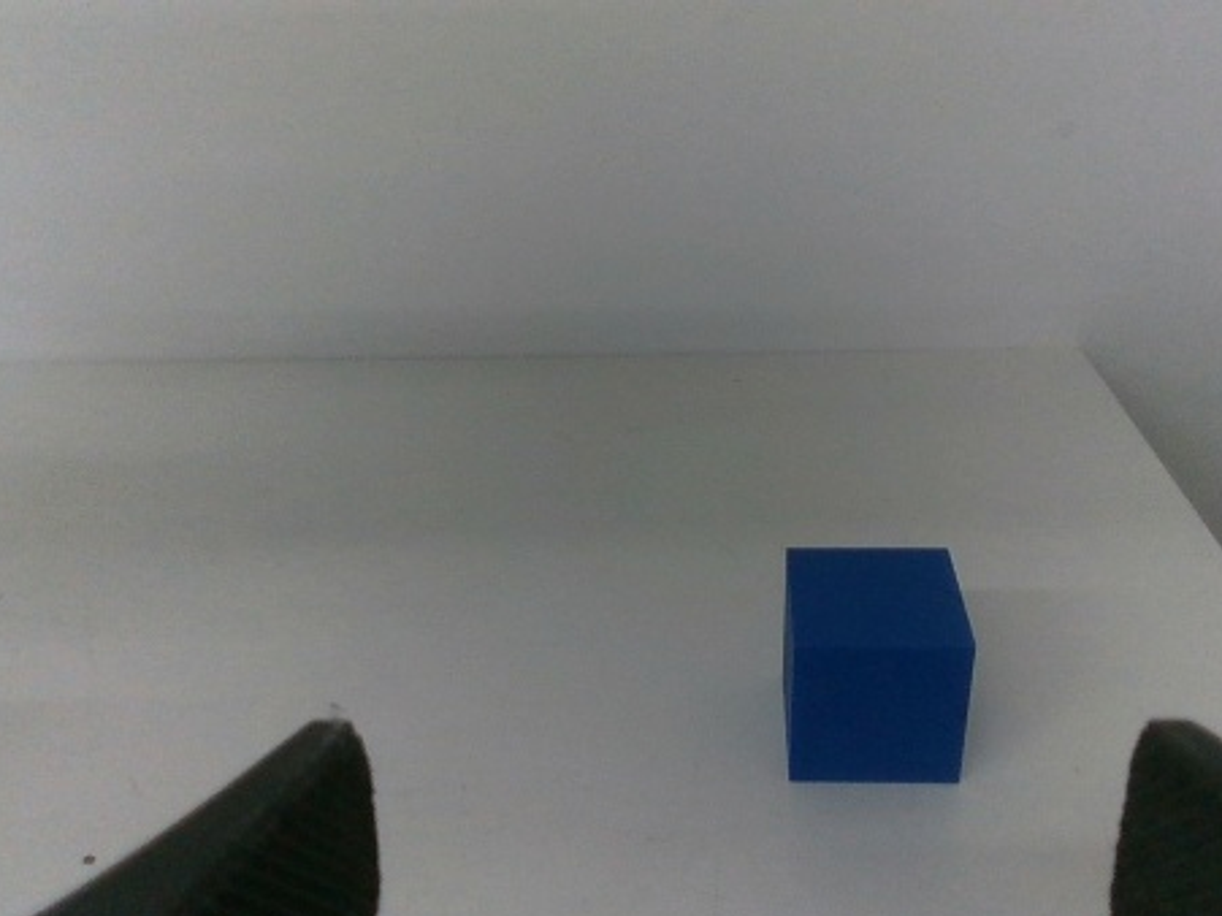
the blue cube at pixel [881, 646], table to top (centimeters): 6.4
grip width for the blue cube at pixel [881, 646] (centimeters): 5.0
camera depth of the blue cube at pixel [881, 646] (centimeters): 32.9
